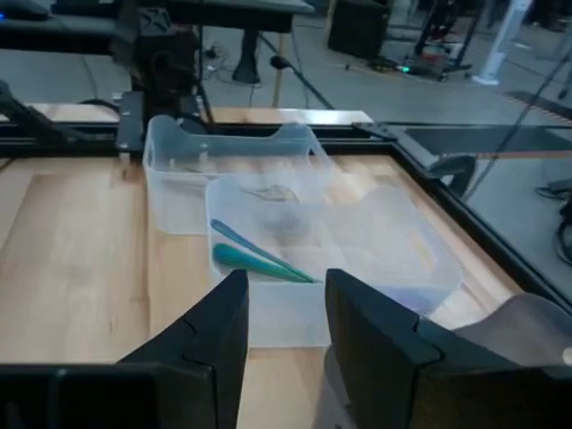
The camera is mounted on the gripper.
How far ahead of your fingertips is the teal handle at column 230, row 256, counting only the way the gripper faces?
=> Approximately 25.2 cm.
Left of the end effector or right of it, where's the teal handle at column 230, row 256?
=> Easy: left.
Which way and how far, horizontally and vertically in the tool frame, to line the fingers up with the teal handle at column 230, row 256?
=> You'd move 3.7 cm left and 11.8 cm down.
